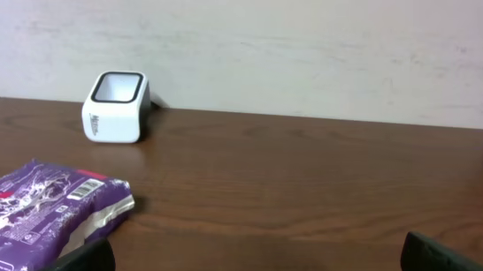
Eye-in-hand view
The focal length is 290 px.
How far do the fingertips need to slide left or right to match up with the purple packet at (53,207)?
Left: 179 mm
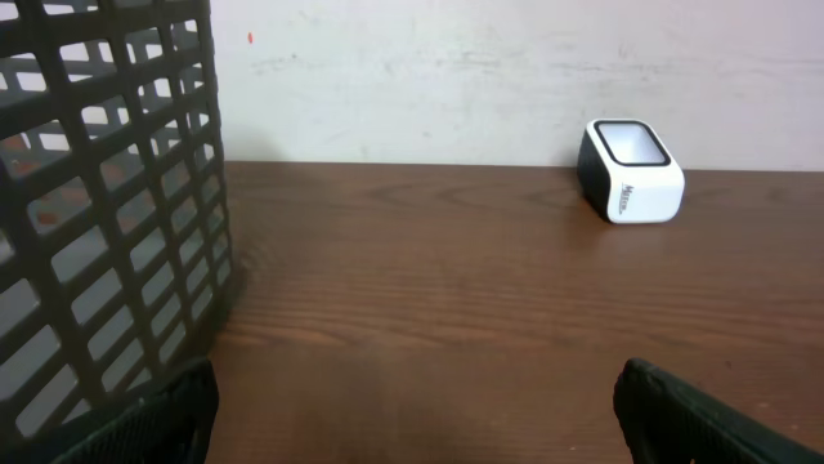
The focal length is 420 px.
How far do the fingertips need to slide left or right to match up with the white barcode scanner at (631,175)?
Right: 234 mm
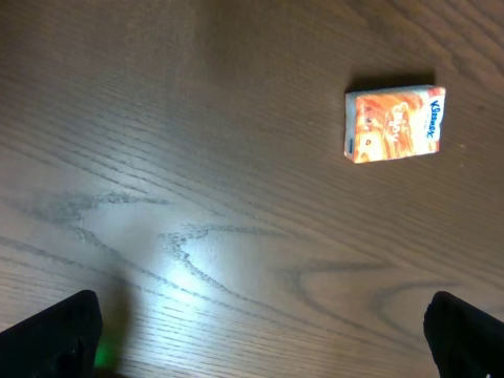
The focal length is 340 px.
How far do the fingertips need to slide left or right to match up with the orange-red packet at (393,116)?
Right: 100 mm
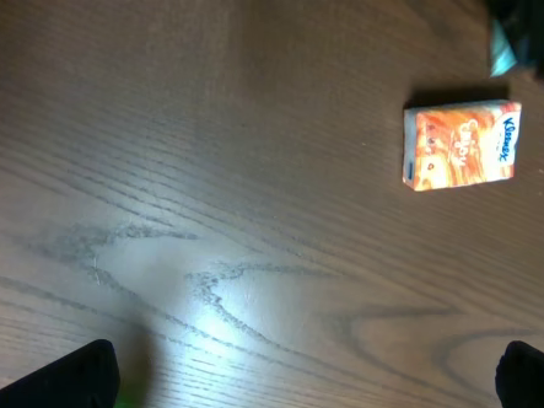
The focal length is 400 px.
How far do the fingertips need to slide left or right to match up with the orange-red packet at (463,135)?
Right: 102 mm
